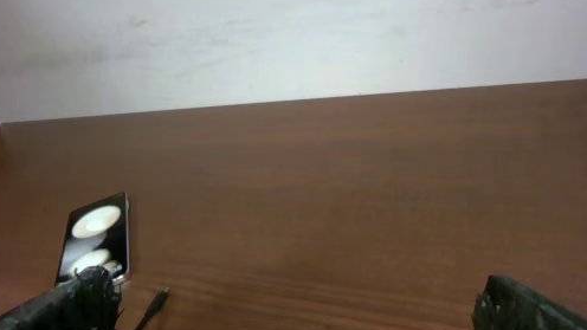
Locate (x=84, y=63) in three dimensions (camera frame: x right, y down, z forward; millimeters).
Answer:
(-420, -205, 769)

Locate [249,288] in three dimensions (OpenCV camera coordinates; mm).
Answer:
(-37, 104, 331)

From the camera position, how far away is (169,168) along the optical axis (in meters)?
0.552

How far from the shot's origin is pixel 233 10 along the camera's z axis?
612 millimetres

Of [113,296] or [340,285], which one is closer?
[113,296]

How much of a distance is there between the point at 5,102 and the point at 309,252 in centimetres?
91.8

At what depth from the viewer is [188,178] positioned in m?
0.516

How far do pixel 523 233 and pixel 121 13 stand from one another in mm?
699

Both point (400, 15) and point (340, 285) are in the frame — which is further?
point (400, 15)

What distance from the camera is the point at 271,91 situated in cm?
67.5

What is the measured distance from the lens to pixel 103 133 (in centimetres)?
73.8

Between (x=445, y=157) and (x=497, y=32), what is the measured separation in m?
0.224

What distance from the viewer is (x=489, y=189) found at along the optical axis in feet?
1.210

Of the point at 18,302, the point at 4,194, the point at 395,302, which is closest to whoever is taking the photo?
the point at 395,302

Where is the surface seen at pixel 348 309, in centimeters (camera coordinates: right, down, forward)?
(4.1, 10.8, 29.1)

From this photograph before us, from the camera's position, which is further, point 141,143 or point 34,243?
point 141,143

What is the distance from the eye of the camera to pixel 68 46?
0.757m

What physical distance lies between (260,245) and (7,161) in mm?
615

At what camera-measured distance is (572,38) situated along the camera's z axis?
1.611 feet

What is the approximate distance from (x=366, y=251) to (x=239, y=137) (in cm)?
31.5

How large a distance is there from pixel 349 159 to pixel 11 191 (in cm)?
53.0

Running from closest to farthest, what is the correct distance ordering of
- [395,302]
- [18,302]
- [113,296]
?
[113,296] → [395,302] → [18,302]

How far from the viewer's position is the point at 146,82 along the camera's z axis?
29.42 inches
